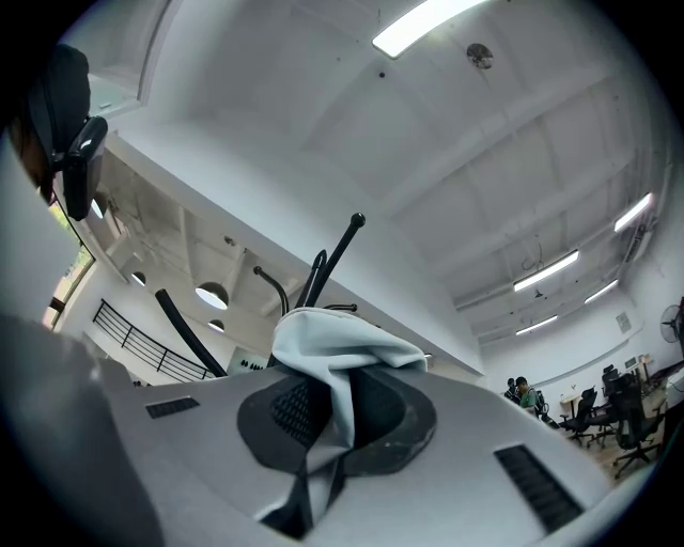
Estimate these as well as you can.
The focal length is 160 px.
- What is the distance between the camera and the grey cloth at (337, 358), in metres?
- Approx. 0.089 m.
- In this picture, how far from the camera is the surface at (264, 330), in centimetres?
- Approx. 555.5 cm.
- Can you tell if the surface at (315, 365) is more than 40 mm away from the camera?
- Yes.
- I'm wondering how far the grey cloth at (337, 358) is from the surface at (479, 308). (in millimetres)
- Approx. 4413 mm.
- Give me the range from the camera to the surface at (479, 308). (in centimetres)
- Approx. 307.4 cm.
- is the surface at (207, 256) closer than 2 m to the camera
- No.
